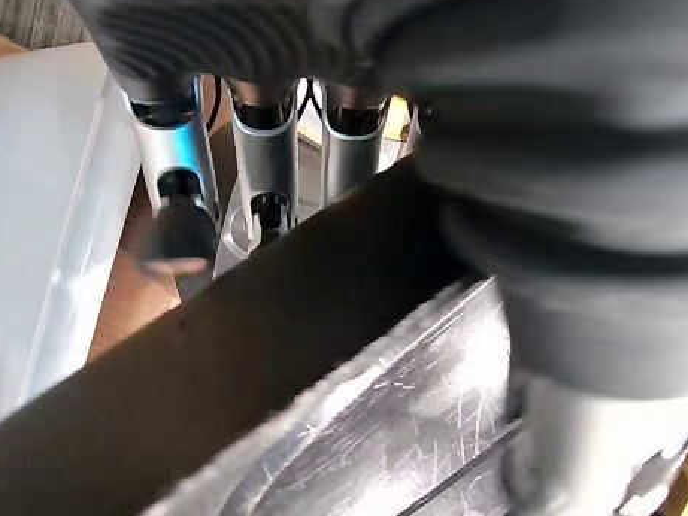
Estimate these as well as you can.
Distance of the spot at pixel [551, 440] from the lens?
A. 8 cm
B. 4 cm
A.
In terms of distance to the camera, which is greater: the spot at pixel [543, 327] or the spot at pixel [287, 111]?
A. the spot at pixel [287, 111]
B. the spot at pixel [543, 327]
A.
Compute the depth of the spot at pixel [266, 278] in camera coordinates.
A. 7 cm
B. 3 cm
A.
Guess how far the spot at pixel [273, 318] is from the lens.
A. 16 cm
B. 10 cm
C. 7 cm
C.
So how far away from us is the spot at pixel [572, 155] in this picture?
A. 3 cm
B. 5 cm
B.
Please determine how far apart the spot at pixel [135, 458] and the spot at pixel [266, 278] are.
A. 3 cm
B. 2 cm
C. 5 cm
A.
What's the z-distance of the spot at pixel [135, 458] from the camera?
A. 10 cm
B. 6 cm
B.
